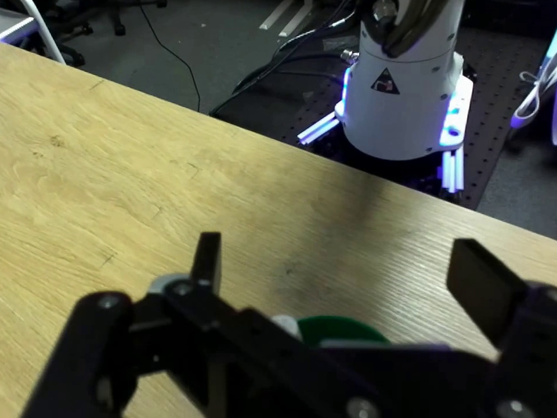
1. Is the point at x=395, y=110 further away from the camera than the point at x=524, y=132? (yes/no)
No
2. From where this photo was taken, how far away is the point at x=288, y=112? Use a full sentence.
The point at x=288, y=112 lies at roughly 70.8 centimeters from the camera.
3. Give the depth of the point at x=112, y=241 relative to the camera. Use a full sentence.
Relative to the camera, the point at x=112, y=241 sits at a depth of 38.8 centimeters.
